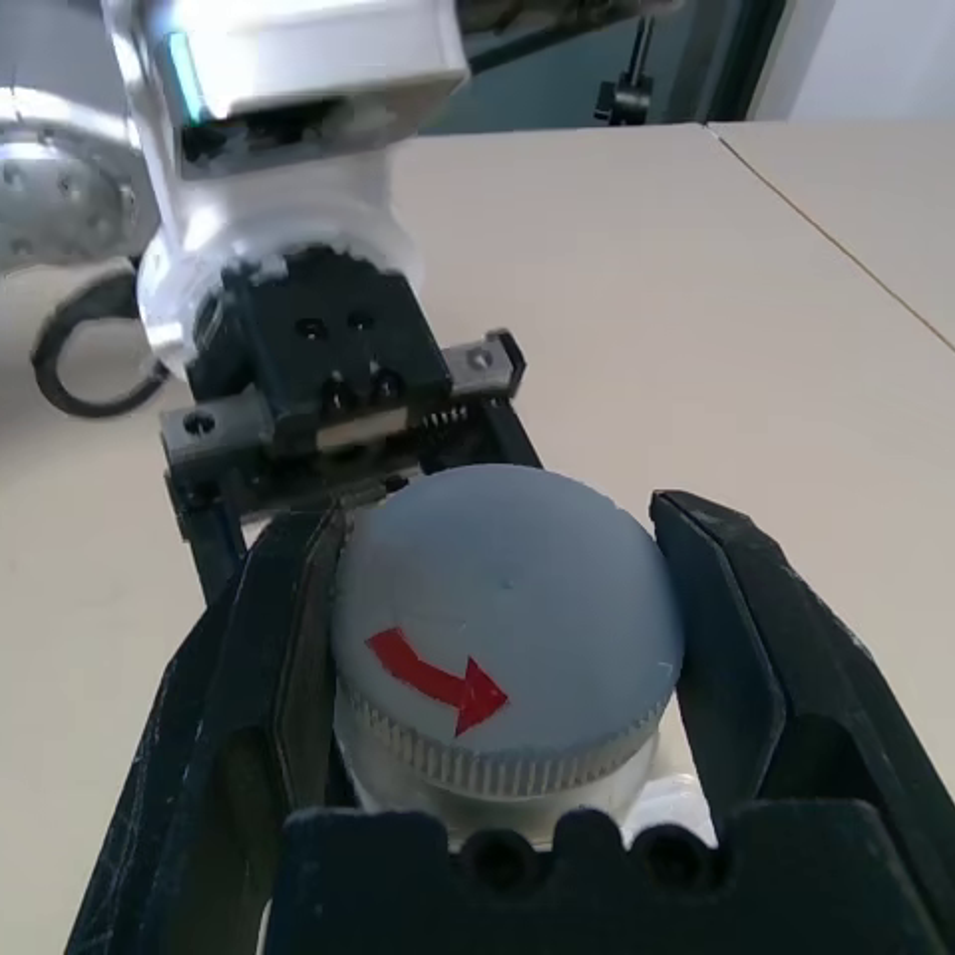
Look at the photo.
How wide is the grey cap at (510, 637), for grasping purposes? 4.8 cm.
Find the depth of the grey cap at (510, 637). 10.6 cm.
